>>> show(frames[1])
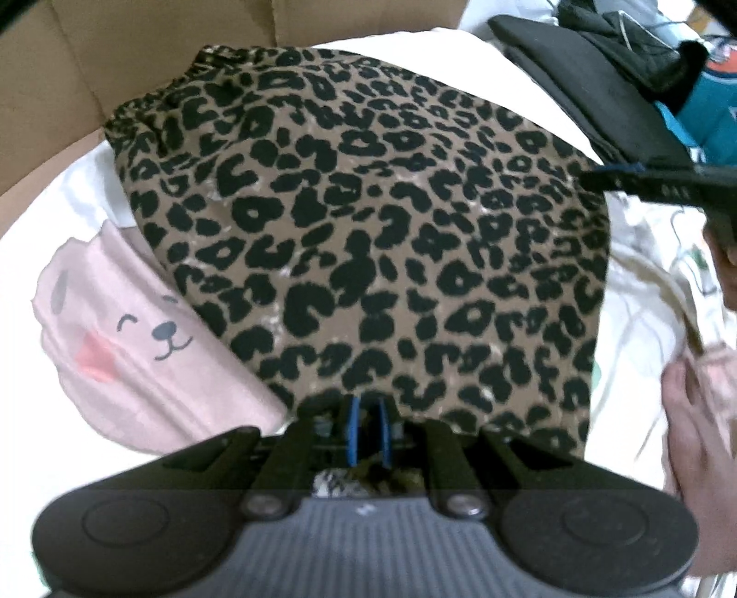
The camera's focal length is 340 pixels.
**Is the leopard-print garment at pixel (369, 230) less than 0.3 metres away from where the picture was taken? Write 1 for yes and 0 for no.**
1

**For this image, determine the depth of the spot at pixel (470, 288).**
0.190 metres

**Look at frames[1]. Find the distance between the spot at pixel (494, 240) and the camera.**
0.202 metres

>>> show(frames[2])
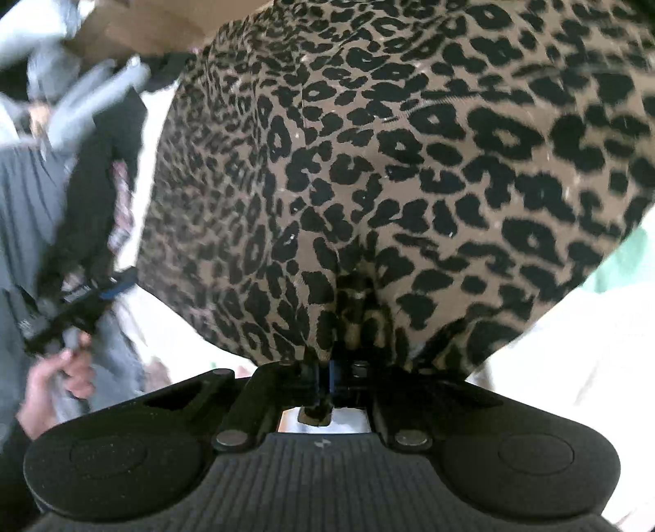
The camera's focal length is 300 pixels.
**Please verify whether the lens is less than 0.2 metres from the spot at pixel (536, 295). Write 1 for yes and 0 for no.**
1

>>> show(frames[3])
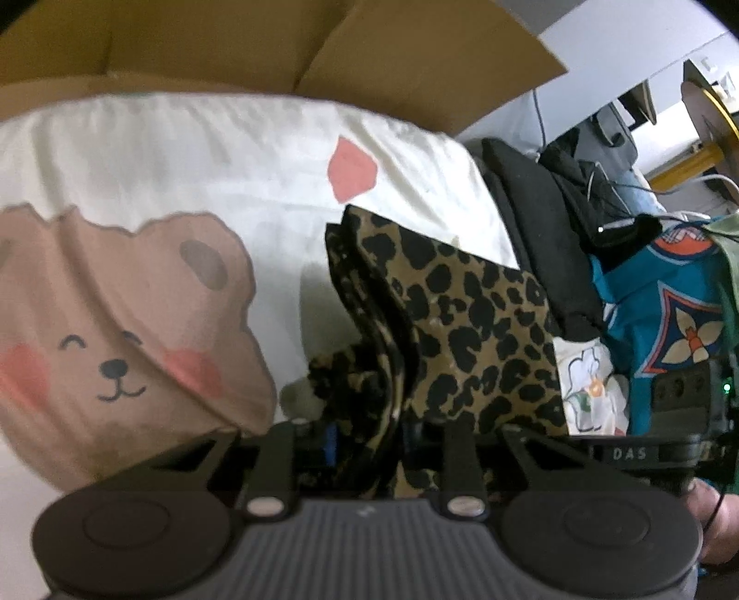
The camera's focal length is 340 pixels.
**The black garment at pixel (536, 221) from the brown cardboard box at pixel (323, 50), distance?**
0.328 metres

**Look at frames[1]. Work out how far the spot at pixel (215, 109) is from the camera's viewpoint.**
0.189 metres

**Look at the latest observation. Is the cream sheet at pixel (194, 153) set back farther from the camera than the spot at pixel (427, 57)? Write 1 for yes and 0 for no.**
0

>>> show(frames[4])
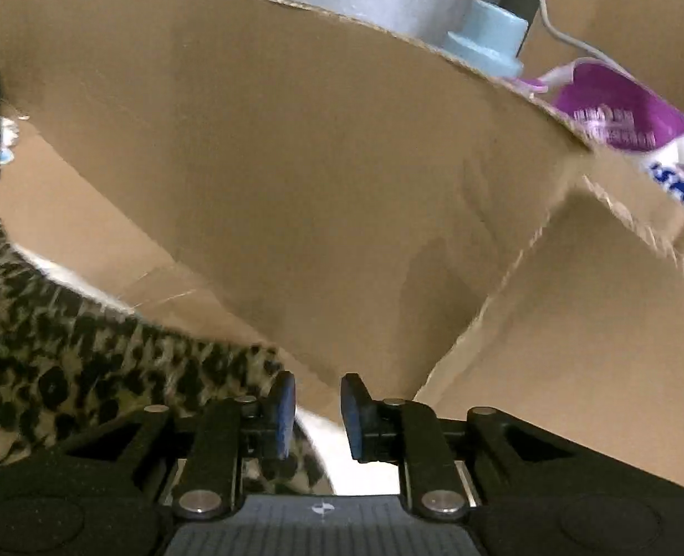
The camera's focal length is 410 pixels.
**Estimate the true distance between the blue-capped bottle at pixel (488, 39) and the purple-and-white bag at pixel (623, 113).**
0.099 metres

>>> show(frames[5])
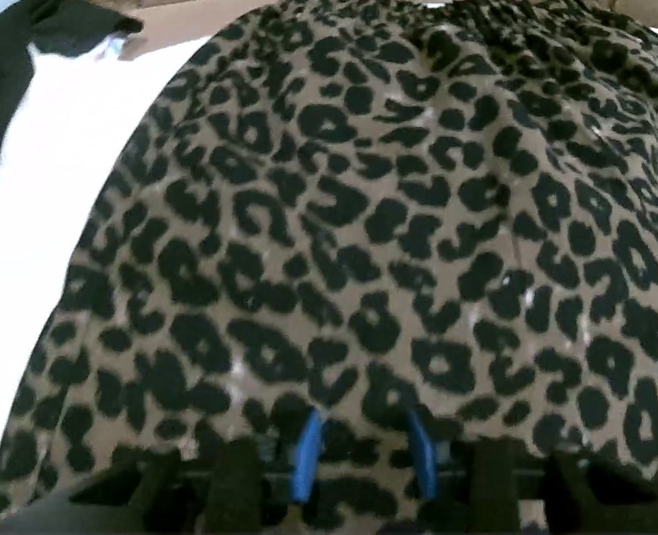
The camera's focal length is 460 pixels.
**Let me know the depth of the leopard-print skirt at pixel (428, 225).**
0.200 metres

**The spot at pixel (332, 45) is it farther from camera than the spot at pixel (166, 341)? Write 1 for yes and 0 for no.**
1

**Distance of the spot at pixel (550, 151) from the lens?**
0.203 metres

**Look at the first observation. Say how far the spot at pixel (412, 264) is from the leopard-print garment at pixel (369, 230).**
0.030 metres

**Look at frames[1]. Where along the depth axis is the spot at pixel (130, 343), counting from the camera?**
0.166 metres

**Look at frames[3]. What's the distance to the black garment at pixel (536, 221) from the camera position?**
0.391 metres

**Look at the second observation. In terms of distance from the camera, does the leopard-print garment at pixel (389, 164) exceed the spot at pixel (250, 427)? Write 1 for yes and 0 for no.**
1

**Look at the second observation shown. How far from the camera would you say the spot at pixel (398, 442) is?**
0.055 metres

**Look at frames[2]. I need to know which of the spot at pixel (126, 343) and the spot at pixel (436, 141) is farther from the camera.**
the spot at pixel (126, 343)

